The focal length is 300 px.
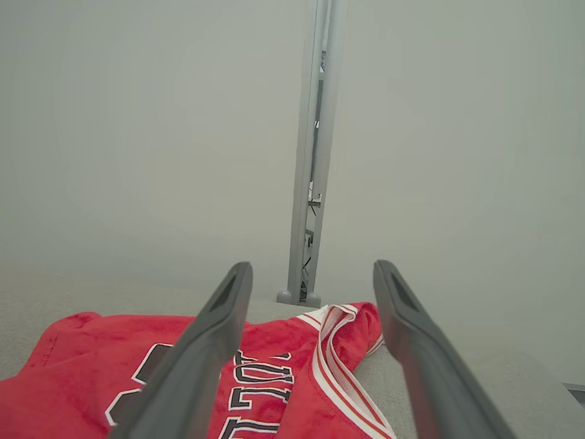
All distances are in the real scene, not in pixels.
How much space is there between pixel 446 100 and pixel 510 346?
0.472 m

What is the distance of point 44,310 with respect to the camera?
399mm

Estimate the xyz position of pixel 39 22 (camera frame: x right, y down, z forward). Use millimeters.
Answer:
(-564, -440, 666)

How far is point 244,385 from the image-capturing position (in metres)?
0.282

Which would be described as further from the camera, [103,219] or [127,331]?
[103,219]

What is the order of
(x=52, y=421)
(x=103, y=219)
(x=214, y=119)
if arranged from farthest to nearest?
(x=103, y=219) → (x=214, y=119) → (x=52, y=421)

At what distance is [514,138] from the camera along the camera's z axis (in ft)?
1.991

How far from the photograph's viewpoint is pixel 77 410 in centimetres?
25.0

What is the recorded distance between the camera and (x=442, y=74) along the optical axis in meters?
0.598

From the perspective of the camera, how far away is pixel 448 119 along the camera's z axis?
618mm

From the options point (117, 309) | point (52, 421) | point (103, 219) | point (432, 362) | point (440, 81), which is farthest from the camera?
point (103, 219)

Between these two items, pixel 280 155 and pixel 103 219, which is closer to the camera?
pixel 280 155

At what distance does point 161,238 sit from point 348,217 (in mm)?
470

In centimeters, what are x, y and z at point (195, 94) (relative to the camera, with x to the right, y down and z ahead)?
(-21.5, -27.6, 67.4)

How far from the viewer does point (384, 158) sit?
0.660 m

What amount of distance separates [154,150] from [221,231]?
245 mm

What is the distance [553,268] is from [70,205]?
118.9 centimetres

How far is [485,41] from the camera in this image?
0.570m

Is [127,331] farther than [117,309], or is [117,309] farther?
[117,309]

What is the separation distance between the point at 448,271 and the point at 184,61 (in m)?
0.765

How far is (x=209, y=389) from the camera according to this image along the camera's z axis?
70 millimetres

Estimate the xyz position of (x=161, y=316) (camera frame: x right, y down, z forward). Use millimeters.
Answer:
(-160, 118, 372)

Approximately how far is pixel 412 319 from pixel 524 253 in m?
0.776
